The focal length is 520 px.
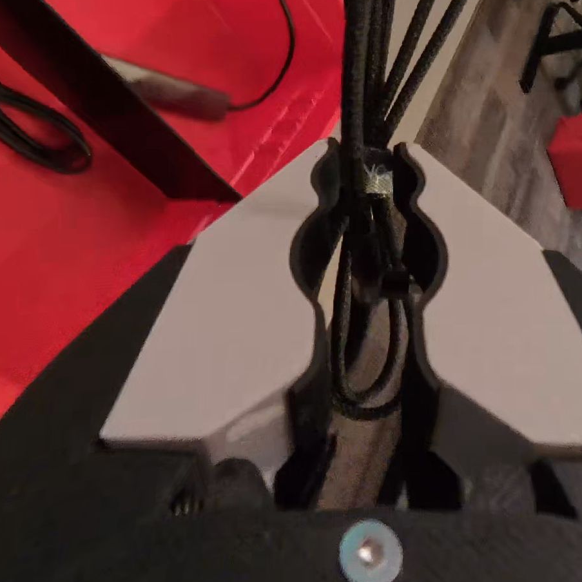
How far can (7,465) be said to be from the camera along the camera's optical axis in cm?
7.1

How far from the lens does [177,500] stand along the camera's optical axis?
0.067m

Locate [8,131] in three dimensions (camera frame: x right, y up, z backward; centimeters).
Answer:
(-14.9, 9.0, -29.4)

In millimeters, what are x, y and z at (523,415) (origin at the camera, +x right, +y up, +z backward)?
(30, -15, -67)

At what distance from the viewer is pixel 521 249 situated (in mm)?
89

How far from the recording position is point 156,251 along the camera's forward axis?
338 millimetres

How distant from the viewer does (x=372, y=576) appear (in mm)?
57

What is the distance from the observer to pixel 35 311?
320mm

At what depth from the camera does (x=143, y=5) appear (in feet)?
1.096

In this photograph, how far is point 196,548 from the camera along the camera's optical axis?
0.057 metres

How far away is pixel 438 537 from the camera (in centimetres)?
5.5
